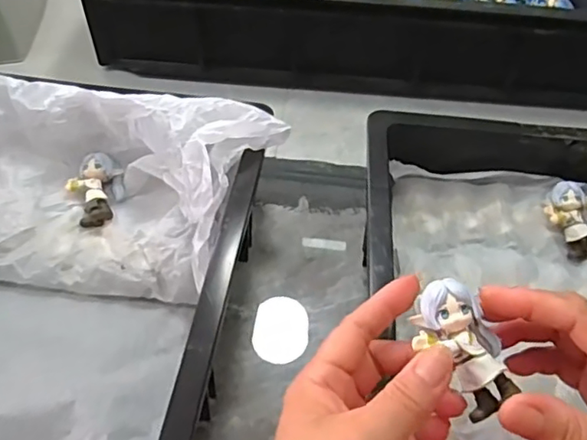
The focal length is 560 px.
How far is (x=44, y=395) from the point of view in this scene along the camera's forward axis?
0.367 metres

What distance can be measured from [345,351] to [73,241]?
0.268 m

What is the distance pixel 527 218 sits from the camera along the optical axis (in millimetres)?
485

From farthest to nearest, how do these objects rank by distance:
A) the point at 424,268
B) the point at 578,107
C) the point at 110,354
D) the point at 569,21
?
1. the point at 578,107
2. the point at 569,21
3. the point at 424,268
4. the point at 110,354

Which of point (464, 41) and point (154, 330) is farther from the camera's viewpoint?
point (464, 41)

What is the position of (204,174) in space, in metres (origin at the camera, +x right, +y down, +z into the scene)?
(-0.062, -0.034, 0.393)

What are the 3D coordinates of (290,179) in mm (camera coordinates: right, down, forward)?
(-2, -41, 536)

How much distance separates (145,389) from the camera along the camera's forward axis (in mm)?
387

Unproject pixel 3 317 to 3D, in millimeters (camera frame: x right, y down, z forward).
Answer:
(-204, 67, 418)

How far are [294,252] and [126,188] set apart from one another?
0.495 ft

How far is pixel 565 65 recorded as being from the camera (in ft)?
1.891

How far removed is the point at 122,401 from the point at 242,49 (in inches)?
14.68

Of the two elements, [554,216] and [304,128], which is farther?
[304,128]

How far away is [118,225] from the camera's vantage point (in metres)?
0.456

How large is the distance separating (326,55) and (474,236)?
25.9cm

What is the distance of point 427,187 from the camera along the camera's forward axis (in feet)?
1.624

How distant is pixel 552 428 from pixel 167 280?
28.0cm

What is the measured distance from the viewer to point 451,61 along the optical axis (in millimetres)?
582

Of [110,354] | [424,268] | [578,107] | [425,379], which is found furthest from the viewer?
[578,107]

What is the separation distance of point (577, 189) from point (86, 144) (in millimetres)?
413

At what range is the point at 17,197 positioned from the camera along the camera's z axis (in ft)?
1.461

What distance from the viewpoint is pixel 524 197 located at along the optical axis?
494mm

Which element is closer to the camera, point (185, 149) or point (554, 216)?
point (185, 149)
